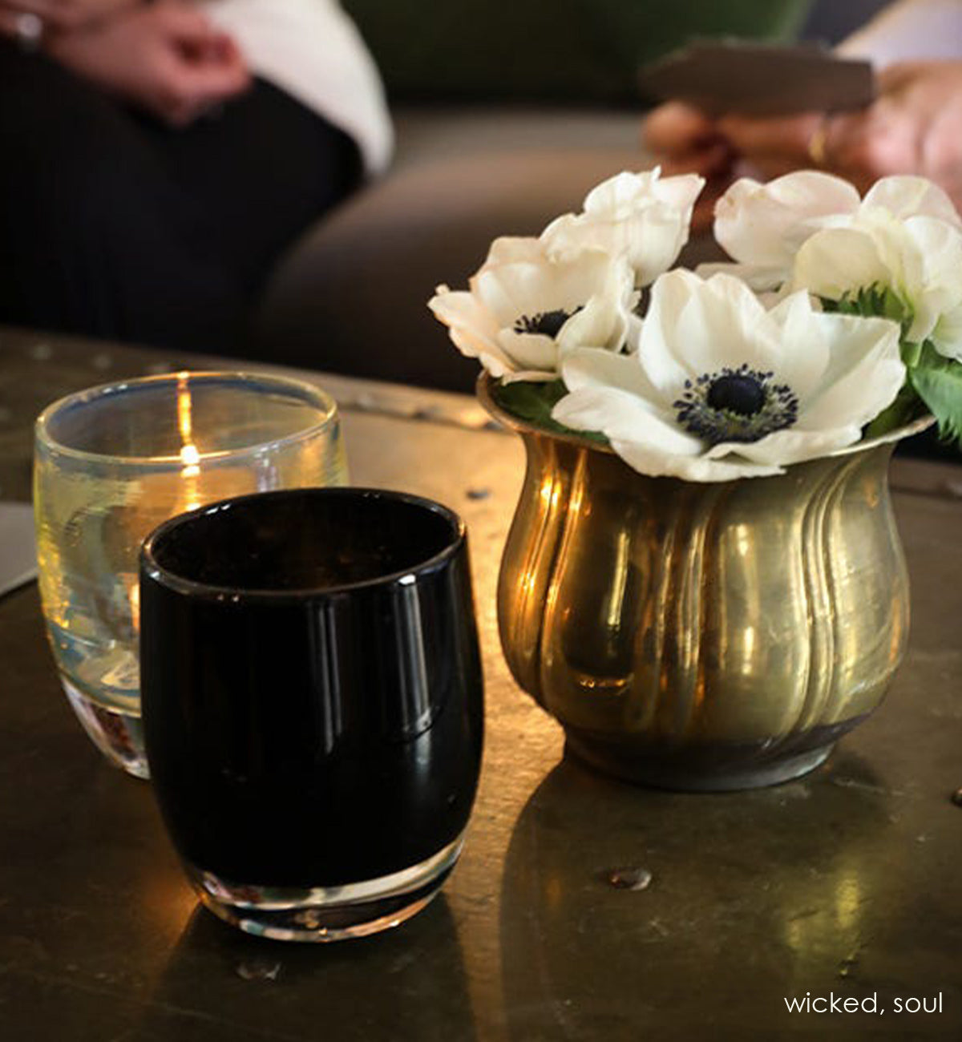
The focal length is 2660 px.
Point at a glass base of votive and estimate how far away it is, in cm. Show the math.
Pixel: (326, 902)
Opposite edges: (209, 910), (438, 889)
Span in pixels = √((438 − 209)² + (910 − 889)²) = 230 px
Physical span ≈ 5.7 cm
Depth = focal length × physical span ÷ span in pixels = 2660 × 5.7 ÷ 230 = 65.9 cm
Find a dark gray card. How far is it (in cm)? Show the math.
Pixel: (759, 79)
Opposite edges: (640, 73), (874, 82)
Span in pixels = √((874 − 640)² + (82 − 73)²) = 234 px
Physical span ≈ 12.0 cm
Depth = focal length × physical span ÷ span in pixels = 2660 × 12.0 ÷ 234 = 136.4 cm
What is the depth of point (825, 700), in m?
0.71
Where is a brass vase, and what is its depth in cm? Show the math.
Pixel: (701, 611)
Opposite edges: (500, 583), (907, 636)
Span in pixels = √((907 − 500)² + (636 − 583)²) = 410 px
Physical span ≈ 10.9 cm
Depth = focal length × physical span ÷ span in pixels = 2660 × 10.9 ÷ 410 = 70.7 cm
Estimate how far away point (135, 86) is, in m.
1.82
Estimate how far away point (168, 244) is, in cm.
178.8
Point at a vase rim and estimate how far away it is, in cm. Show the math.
Pixel: (600, 447)
Opposite edges: (482, 406), (926, 428)
Span in pixels = √((926 − 482)² + (428 − 406)²) = 445 px
Physical span ≈ 11.7 cm
Depth = focal length × physical span ÷ span in pixels = 2660 × 11.7 ÷ 445 = 69.9 cm
